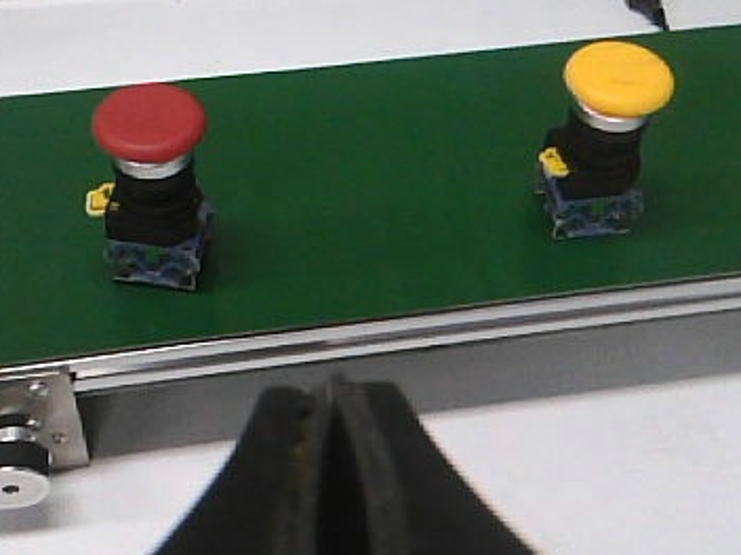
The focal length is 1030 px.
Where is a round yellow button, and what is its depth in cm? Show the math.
Pixel: (619, 78)
Edges: (565, 78), (672, 78)
Size in pixels = 672 - 565 = 107 px
True size: about 3.7 cm
Distance = focal length * true size / size in pixels = 1030 * 3.7 / 107 = 35.6 cm
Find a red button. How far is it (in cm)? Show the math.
Pixel: (150, 125)
Edges: (93, 122), (205, 122)
Size in pixels = 205 - 93 = 112 px
True size: about 3.7 cm
Distance = focal length * true size / size in pixels = 1030 * 3.7 / 112 = 34.0 cm
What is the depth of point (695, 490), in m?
0.413
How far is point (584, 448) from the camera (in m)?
0.425
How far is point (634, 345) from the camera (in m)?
0.460
